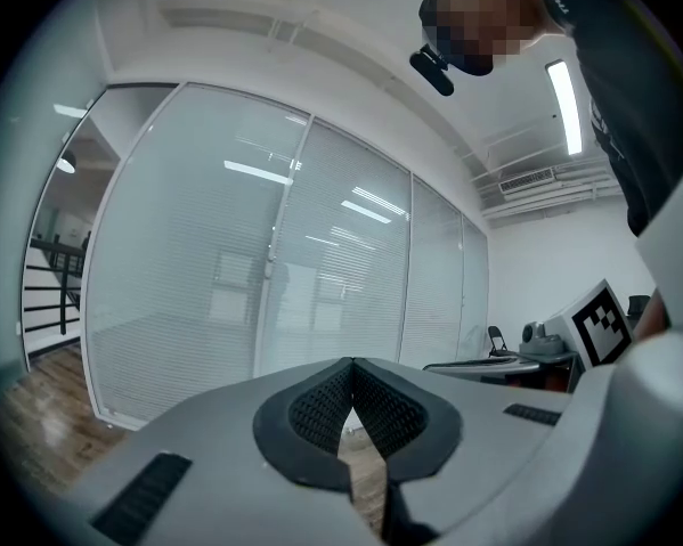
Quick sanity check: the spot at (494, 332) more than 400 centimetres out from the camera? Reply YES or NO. NO
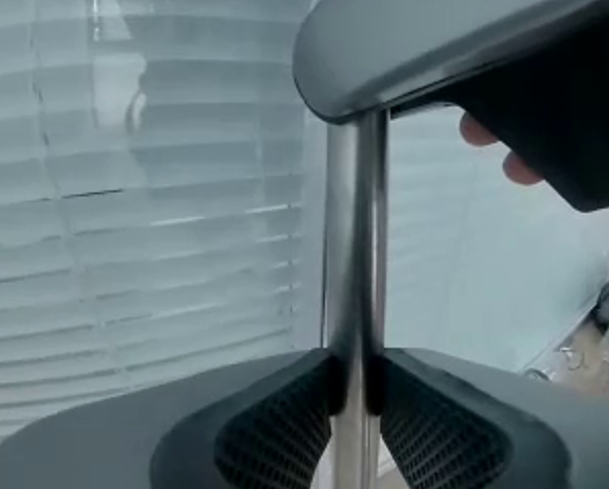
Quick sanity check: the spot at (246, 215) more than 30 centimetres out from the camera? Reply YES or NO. NO
